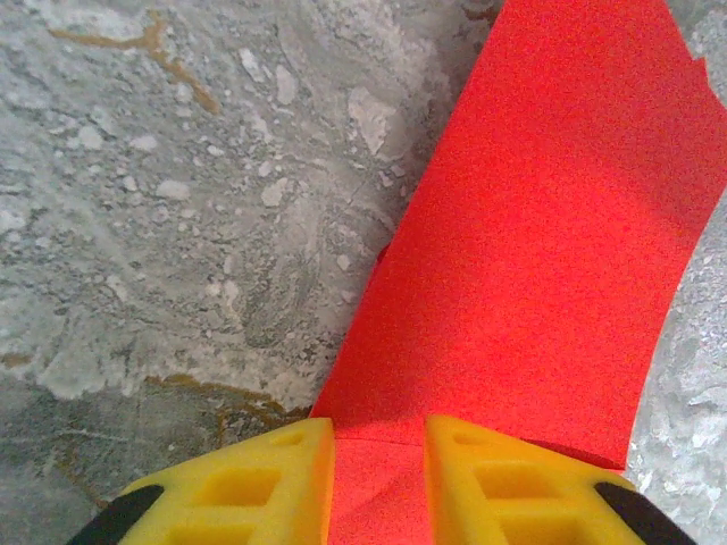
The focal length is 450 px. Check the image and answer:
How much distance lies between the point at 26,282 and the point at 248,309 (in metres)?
0.032

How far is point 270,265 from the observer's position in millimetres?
78

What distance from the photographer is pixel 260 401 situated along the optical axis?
8.5 cm

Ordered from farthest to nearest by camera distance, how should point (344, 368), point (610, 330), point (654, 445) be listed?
point (654, 445) → point (610, 330) → point (344, 368)

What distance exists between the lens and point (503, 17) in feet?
0.274

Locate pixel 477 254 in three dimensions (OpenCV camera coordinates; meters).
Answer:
(0.023, -0.004, 0.094)

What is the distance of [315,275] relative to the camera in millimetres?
82

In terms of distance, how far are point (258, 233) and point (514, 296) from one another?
0.059m

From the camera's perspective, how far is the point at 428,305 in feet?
0.303

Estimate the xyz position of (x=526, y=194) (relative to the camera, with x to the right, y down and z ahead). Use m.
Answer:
(0.034, -0.017, 0.096)

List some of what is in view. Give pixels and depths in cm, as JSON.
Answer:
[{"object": "paper", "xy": [545, 227], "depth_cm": 10.1}]

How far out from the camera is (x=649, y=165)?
10.9 centimetres

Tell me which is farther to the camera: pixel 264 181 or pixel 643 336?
pixel 643 336

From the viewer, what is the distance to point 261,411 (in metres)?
0.085

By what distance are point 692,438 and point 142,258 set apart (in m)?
0.198

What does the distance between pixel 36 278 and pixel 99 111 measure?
2.6cm

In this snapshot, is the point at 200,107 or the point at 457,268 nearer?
the point at 200,107

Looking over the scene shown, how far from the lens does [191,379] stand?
7.8cm
